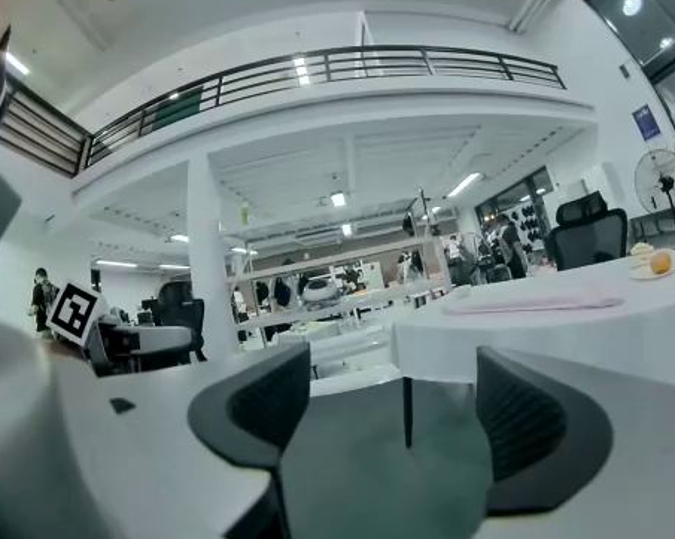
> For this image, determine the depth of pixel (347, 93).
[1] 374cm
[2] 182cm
2
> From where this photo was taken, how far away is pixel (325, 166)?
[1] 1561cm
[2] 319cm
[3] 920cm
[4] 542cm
2
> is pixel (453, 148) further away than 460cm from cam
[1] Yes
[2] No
2
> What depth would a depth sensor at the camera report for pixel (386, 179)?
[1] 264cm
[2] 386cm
2
